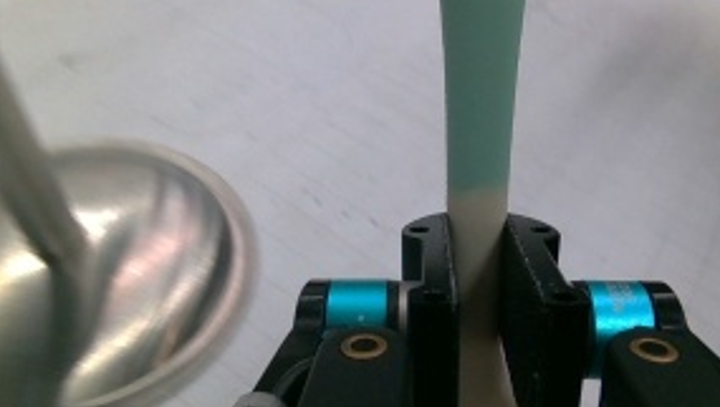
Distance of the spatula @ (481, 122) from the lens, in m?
0.083

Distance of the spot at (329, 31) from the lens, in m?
0.376

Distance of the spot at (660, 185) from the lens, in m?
0.311

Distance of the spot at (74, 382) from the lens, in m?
0.206

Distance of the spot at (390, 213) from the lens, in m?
0.278

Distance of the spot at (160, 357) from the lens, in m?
0.216

